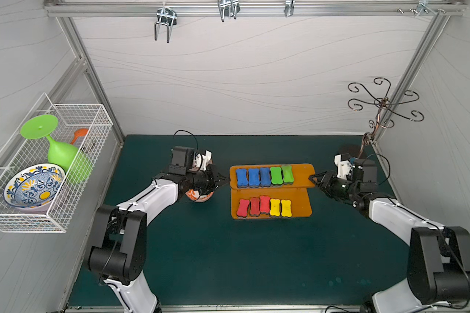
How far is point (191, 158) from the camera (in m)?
0.78
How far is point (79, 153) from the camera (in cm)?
65.5
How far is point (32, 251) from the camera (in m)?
0.73
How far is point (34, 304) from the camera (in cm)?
73.4
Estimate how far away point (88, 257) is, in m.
0.49
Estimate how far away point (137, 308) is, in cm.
59.2
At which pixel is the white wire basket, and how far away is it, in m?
(47, 172), 0.640 m
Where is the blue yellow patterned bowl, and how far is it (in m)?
(36, 186), 0.640 m
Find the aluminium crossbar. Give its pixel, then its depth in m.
(416, 8), 0.794 m
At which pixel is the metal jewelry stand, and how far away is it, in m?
(384, 107), 0.899 m
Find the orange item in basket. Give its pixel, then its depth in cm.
(79, 133), 78.3 cm
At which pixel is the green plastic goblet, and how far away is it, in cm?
(41, 126), 59.2 cm
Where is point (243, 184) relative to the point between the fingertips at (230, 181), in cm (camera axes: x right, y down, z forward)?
4.4, 0.8, -2.8
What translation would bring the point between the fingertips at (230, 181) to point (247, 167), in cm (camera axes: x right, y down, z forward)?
6.0, -4.5, 0.8
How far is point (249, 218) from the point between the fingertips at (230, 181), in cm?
17.0
